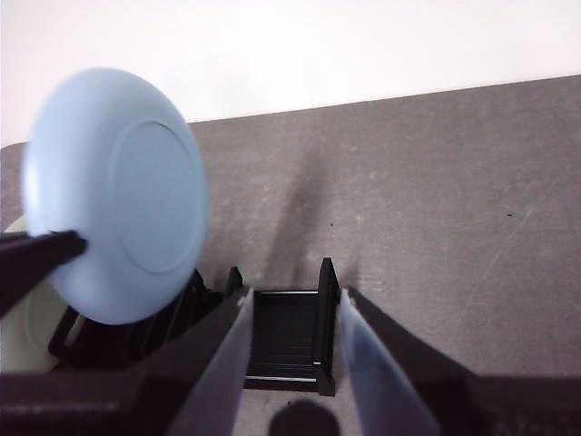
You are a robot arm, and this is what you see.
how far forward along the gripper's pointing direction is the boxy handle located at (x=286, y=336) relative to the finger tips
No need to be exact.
Around 11 inches

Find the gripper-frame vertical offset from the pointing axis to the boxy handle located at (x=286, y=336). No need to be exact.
9 inches down

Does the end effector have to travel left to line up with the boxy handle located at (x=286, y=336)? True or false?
True

